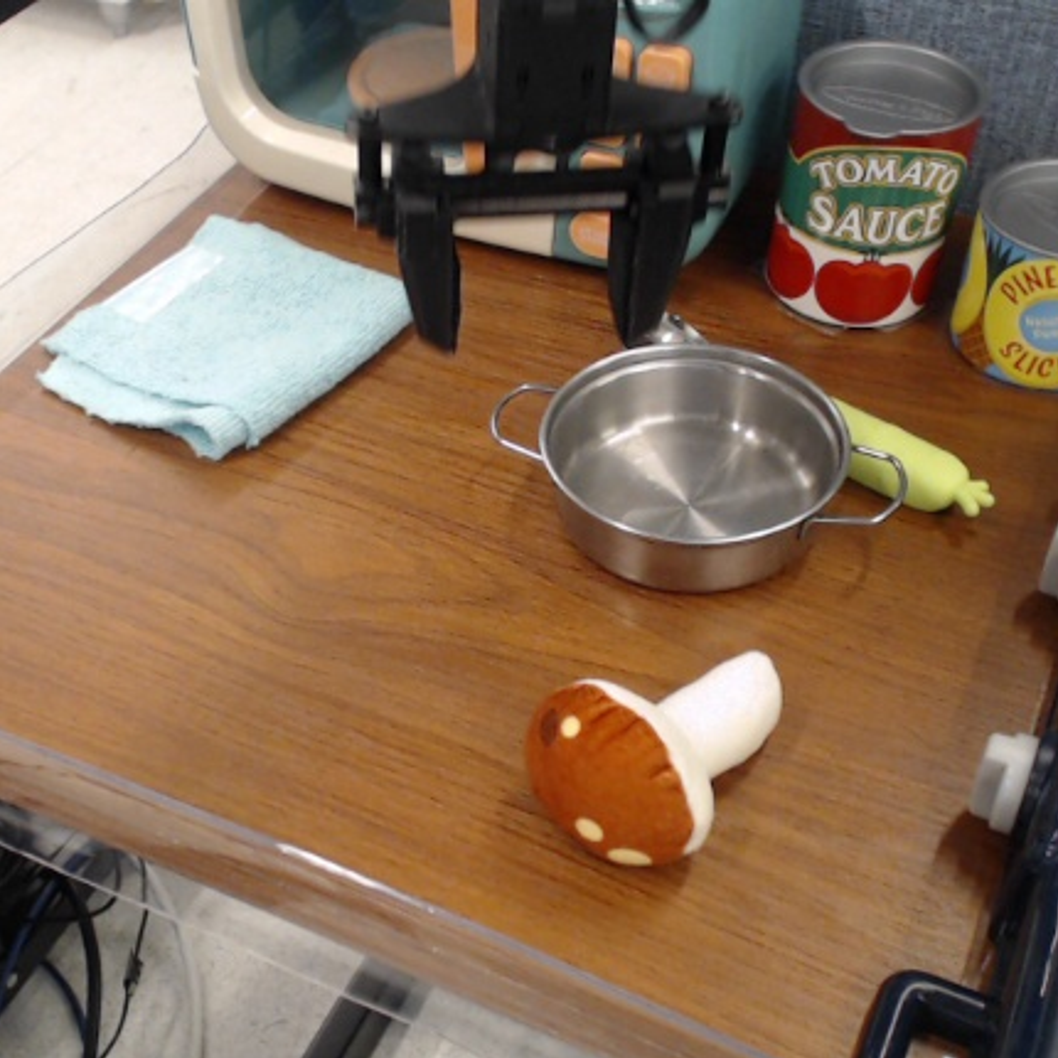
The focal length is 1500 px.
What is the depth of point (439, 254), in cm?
39.7
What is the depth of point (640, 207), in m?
0.399
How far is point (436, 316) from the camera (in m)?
0.413
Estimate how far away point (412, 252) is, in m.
0.395
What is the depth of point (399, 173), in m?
0.387
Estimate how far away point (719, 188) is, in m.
0.405
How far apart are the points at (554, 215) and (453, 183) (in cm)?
2.9
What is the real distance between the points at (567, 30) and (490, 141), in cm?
3.4
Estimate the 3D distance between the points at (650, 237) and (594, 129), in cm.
3.6
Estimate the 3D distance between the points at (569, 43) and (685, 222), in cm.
6.1
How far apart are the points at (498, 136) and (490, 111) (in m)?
0.012
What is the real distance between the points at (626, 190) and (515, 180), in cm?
3.0
